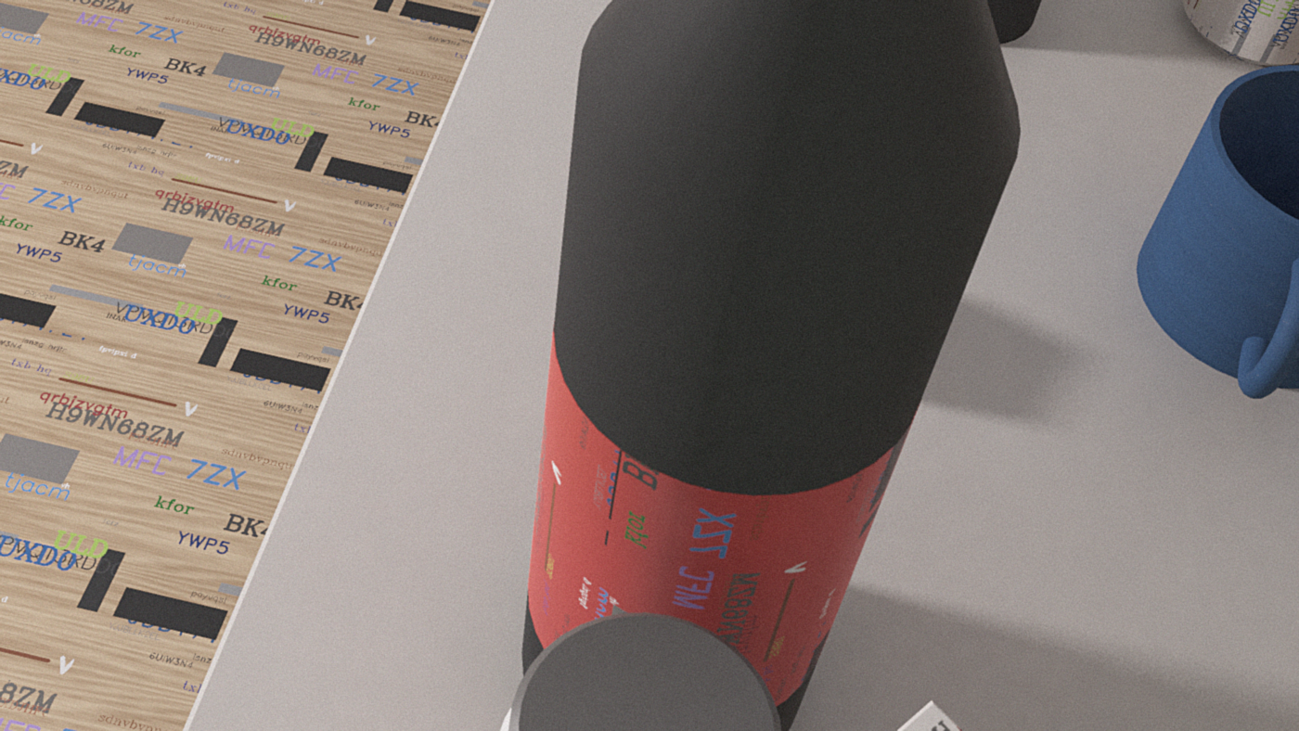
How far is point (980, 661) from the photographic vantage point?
511 millimetres

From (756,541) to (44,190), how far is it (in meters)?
1.20

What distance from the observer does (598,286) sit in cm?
32.8

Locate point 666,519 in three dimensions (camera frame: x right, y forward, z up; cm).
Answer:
(0.4, 36.4, -3.5)

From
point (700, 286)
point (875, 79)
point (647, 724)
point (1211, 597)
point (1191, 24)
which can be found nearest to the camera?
point (875, 79)

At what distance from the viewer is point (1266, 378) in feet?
1.78

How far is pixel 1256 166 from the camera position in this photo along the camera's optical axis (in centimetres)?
63.1

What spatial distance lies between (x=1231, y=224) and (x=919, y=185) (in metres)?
0.31

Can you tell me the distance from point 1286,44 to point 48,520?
0.92 meters

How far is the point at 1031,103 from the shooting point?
682 millimetres

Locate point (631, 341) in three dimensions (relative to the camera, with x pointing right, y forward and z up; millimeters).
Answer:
(-4, 328, 5)

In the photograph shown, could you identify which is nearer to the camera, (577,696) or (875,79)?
(875,79)

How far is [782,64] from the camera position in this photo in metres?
0.28

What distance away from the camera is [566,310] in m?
0.35

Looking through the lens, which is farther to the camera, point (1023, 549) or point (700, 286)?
point (1023, 549)

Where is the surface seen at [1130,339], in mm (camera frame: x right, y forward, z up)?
(180, 604, 10)

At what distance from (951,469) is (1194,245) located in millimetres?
123

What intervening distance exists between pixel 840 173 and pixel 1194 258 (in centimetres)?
33.8

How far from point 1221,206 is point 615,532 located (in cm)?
29.2

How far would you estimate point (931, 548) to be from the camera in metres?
0.54

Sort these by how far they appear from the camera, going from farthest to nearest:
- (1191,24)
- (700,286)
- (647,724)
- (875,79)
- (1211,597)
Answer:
(1191,24), (1211,597), (647,724), (700,286), (875,79)

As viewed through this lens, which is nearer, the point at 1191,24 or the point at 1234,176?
the point at 1234,176

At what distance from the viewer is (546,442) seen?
0.40 meters
